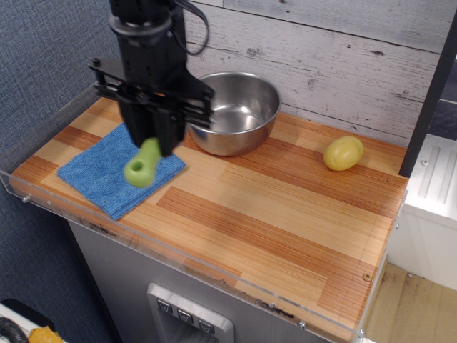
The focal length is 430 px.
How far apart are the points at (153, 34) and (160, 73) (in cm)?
3.3
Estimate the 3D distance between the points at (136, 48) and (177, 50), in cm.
3.7
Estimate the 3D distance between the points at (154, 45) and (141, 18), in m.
0.020
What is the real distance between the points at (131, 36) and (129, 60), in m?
0.029
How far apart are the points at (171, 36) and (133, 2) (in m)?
0.042
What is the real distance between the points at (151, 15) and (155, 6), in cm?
0.7
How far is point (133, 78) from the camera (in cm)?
31.2
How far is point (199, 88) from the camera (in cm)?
30.6
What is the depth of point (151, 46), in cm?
28.6
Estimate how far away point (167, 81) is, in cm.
31.3
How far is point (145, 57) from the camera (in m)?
0.294
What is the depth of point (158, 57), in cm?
29.7
